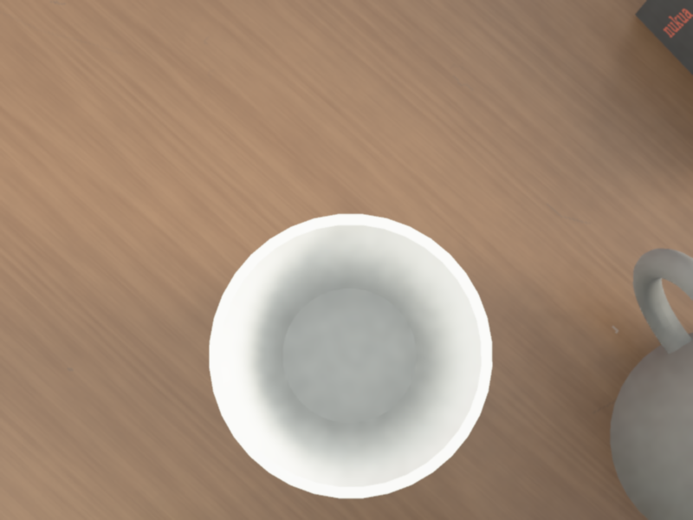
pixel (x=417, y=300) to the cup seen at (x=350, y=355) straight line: 1.9 in.
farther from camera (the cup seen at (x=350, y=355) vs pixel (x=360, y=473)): The cup seen at (x=350, y=355).
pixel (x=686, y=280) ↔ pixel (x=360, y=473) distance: 4.6 in.
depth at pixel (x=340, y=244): 13.8 in.
